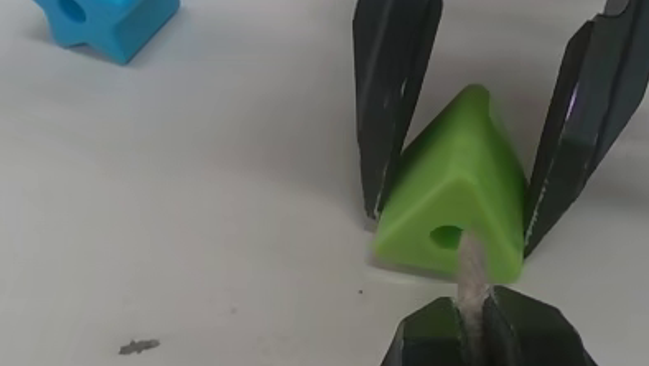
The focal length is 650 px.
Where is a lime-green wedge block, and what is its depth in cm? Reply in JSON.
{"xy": [457, 192], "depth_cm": 12.5}
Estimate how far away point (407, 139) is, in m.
0.163
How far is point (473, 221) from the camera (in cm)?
12.8
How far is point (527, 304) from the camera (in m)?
0.089
